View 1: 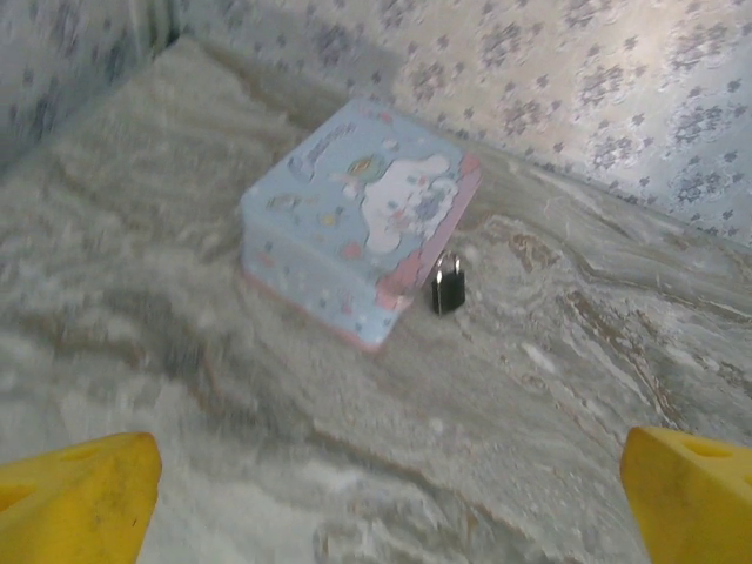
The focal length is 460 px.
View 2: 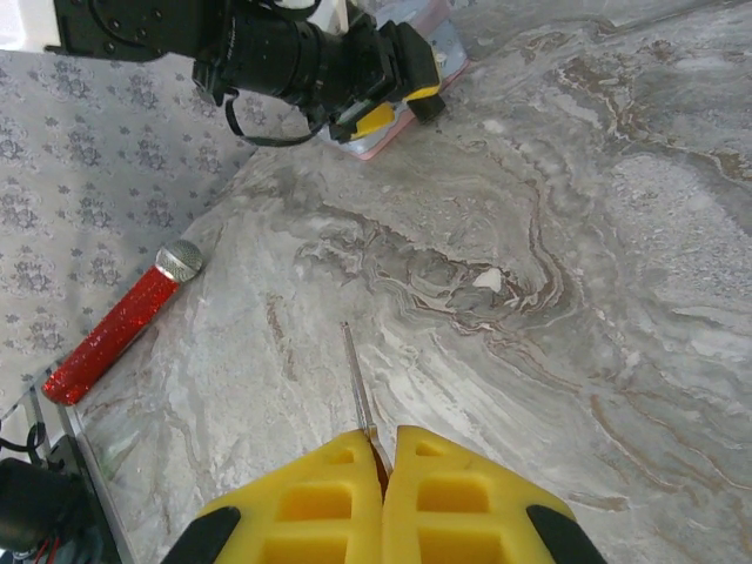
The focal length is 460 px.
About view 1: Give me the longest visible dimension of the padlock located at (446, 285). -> Roughly 0.050 meters.
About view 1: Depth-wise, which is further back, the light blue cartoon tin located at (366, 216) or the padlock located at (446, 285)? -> The padlock is more distant.
